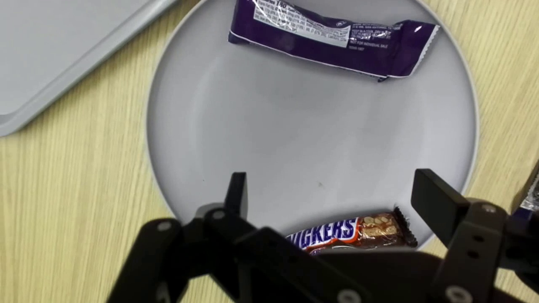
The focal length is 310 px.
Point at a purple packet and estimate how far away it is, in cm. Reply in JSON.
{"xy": [377, 49], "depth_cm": 21.4}
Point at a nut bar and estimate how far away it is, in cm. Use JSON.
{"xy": [375, 230], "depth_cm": 24.3}
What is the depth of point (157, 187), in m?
0.268
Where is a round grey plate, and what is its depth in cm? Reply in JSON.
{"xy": [330, 134], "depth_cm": 25.6}
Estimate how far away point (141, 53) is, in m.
0.267
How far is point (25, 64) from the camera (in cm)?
27.9
